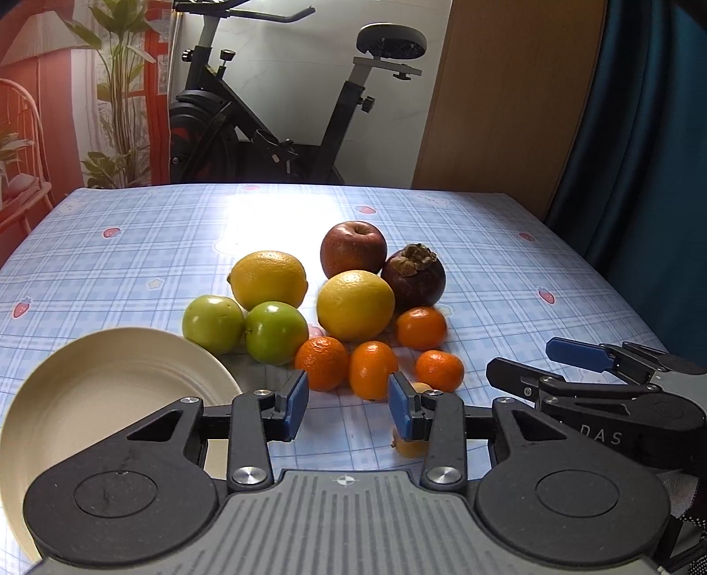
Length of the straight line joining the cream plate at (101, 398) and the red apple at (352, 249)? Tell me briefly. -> 23.7 centimetres
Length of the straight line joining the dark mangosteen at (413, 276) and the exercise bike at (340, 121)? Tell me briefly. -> 82.8 centimetres
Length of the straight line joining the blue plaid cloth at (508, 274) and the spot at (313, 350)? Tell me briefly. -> 29.0 centimetres
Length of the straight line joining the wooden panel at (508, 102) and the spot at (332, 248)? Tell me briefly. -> 53.0 centimetres
